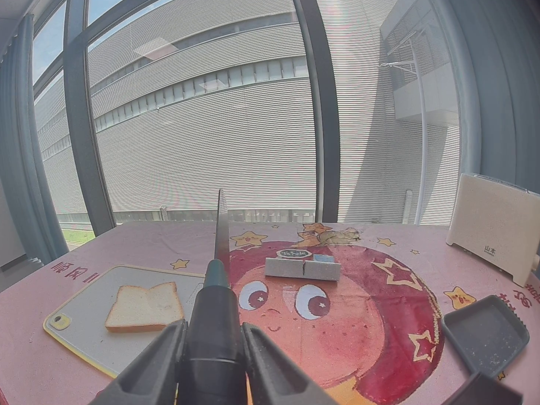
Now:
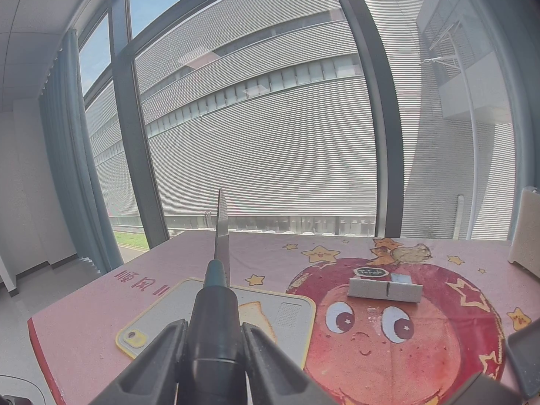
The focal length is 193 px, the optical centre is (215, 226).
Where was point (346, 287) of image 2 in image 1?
[264, 267]
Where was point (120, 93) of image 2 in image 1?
[70, 84]
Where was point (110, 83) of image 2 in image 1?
[60, 72]
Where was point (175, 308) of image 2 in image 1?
[101, 294]
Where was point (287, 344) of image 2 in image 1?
hidden
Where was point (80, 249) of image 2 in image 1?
[29, 249]
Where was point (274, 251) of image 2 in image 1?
[204, 238]
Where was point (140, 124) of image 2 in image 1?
[88, 117]
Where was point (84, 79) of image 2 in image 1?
[36, 67]
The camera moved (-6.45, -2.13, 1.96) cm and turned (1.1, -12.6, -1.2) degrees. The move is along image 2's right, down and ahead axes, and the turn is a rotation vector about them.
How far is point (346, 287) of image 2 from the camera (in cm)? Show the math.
Same point in image 1: (264, 267)
Lens distortion: too large to triangulate
Depth ≈ 27.7 cm
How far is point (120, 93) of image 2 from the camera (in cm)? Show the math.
Same point in image 1: (70, 84)
Lens distortion: too large to triangulate
Depth ≈ 114.1 cm
